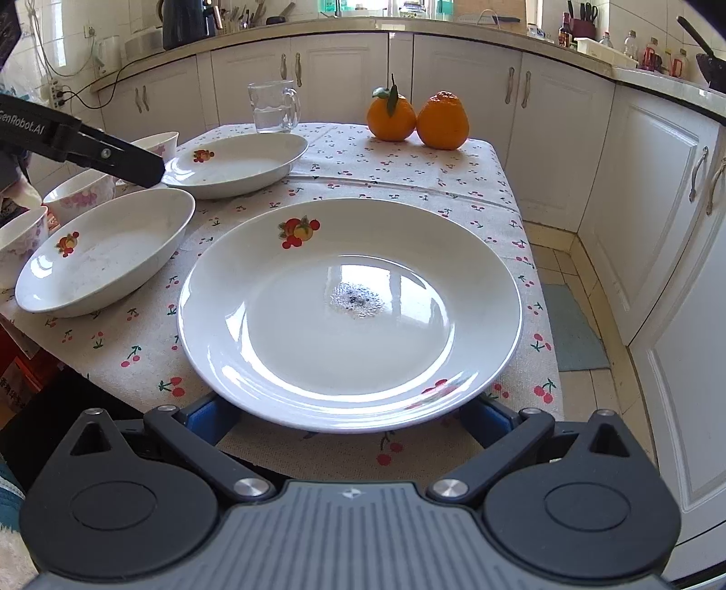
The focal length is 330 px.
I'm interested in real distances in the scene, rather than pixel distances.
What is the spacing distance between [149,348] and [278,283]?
9.0 cm

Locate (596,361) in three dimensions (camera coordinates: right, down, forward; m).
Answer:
(0.736, 0.148, 0.816)

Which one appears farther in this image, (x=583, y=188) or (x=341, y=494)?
(x=583, y=188)

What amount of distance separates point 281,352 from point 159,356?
2.91 inches

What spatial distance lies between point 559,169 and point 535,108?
9.90 inches

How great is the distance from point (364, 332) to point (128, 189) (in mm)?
413

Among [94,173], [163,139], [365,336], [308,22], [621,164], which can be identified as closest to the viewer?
[365,336]

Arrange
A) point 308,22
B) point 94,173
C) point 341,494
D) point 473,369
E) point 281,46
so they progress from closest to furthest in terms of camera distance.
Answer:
point 341,494
point 473,369
point 94,173
point 308,22
point 281,46

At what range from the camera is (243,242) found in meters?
0.207

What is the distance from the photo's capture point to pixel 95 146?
0.098 meters

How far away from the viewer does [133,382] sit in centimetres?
15.4

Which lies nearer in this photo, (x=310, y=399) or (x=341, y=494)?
(x=341, y=494)

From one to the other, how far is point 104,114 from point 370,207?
6.589 ft

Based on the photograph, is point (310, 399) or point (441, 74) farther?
point (441, 74)

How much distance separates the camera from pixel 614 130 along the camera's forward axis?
2.567 feet

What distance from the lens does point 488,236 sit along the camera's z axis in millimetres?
268

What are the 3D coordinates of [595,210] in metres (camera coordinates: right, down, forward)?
(0.921, -0.383, 0.989)

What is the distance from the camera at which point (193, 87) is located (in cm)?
113.0

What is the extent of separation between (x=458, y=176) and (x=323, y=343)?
1.005 ft

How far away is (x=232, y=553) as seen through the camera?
0.039m

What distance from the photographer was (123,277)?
17.3 cm

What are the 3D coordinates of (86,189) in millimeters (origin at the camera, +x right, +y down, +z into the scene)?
(-291, -135, 268)

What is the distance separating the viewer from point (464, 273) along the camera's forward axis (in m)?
0.186
